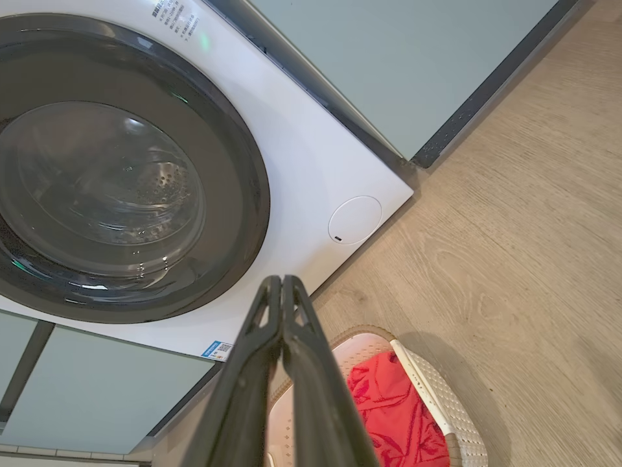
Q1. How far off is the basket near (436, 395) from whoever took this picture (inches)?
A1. 14.1 in

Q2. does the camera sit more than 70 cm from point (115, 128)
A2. no

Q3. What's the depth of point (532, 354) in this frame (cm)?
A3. 43.6 cm

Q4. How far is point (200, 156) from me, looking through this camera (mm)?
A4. 445 mm

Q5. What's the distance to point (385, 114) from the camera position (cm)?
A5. 54.4 cm

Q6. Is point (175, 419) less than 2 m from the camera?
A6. yes

